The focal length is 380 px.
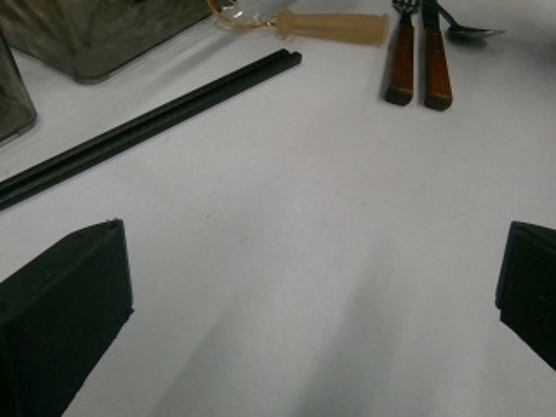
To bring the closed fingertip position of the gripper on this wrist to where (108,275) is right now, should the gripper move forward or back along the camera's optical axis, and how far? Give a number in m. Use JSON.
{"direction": "back", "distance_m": 0.041}

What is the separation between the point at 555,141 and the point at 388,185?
0.424 feet

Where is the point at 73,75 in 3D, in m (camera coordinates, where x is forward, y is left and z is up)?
(0.201, 0.109, 0.071)

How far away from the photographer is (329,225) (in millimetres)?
167

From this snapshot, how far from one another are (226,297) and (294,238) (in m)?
0.039

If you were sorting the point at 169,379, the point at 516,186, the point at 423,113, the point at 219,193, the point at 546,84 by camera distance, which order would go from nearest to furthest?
the point at 169,379, the point at 219,193, the point at 516,186, the point at 423,113, the point at 546,84

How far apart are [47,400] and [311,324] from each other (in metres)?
0.095

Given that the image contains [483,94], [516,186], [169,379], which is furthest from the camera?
[483,94]

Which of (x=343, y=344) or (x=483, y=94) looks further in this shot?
(x=483, y=94)

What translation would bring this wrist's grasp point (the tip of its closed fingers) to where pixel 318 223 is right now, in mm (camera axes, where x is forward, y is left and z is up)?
(53, -8, 1)

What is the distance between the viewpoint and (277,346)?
13.1 cm

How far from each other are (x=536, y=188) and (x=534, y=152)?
33 millimetres

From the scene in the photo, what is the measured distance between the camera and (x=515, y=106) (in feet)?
0.822

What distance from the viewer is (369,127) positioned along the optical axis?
0.214 m

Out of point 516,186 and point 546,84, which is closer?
point 516,186

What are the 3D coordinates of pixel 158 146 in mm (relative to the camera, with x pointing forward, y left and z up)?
(182, 57, 30)

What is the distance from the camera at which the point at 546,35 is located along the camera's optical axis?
1.099 feet

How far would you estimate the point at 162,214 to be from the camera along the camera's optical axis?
0.158 m

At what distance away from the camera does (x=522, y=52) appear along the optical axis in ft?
0.997

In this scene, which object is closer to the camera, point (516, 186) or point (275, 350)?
point (275, 350)

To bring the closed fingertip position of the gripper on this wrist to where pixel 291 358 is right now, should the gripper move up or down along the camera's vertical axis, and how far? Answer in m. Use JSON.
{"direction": "down", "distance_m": 0.044}

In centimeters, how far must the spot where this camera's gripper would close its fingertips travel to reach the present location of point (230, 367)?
5.3

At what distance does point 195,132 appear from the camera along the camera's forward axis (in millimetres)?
192

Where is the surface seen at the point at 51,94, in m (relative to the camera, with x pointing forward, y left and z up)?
(0.195, 0.118, 0.059)

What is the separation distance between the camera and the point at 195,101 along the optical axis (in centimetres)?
20.1
